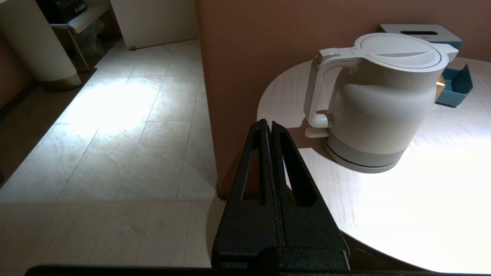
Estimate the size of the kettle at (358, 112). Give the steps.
Actual size ≈ 21.5 cm
Edge pixels: (336, 161), (395, 33)
Apparent size = √((395 - 336)² + (161 - 33)²) = 141 px
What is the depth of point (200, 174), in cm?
132.9
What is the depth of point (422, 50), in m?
0.34
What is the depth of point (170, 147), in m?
1.47
